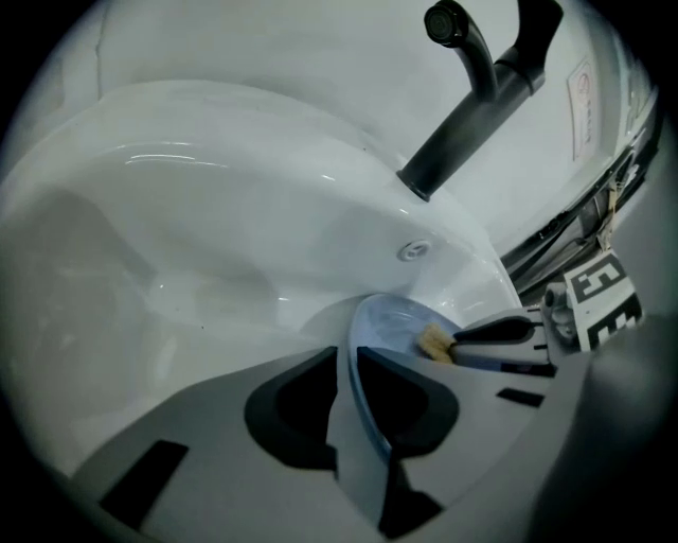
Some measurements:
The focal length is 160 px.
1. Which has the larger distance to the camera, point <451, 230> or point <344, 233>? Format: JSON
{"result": "point <451, 230>"}
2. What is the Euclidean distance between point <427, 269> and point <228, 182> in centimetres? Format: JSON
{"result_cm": 20.2}
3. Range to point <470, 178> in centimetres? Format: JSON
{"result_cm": 20.5}
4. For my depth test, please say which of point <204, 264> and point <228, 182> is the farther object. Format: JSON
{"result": "point <204, 264>"}
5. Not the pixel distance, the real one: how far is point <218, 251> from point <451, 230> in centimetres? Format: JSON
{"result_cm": 22.5}
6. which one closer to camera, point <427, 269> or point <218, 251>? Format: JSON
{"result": "point <218, 251>"}
